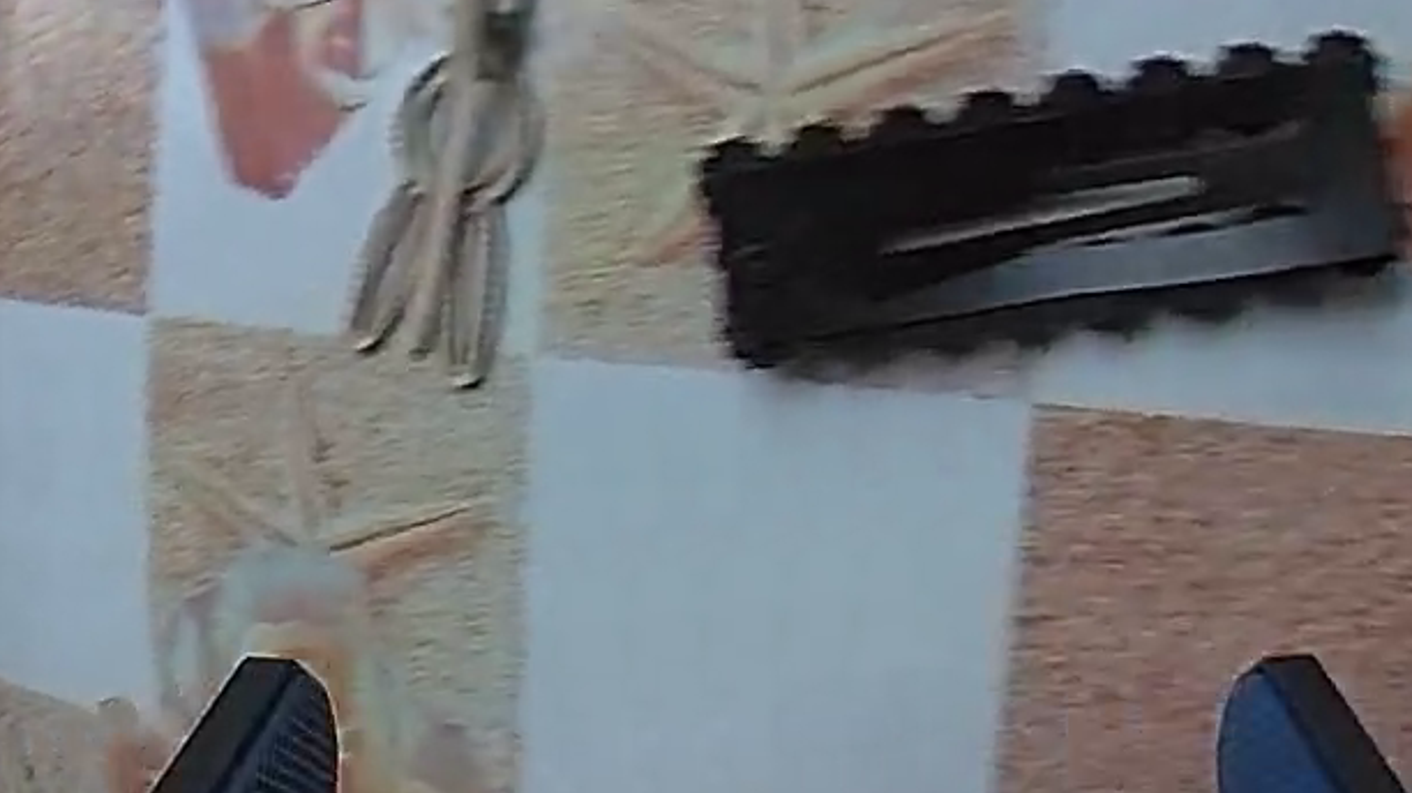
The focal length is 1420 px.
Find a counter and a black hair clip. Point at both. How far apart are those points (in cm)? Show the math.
Counter: at (813, 588), depth ≈ 17.8 cm
Black hair clip: at (1055, 213), depth ≈ 16.3 cm
Offset across the image ≈ 5.4 cm
Depth offset = 17.8 - 16.3 = 1.5 cm
Straight-line distance = √(offset across the image² + depth offset²) = √(5.4² + 1.5²) = 5.6 cm
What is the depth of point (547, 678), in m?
0.188
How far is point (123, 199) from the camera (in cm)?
20.0
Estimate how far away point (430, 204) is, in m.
0.186
